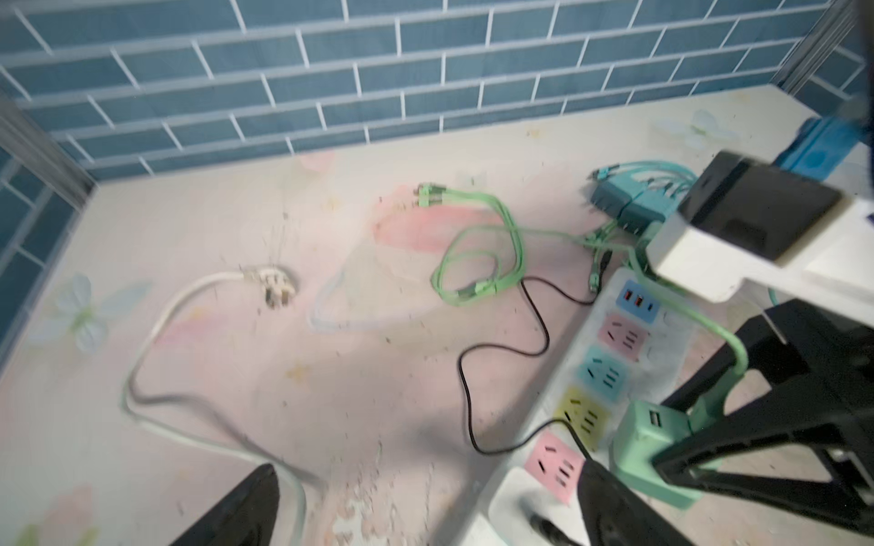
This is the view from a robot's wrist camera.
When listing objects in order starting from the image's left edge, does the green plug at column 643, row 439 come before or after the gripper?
after

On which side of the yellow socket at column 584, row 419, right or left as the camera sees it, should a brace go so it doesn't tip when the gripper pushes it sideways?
right

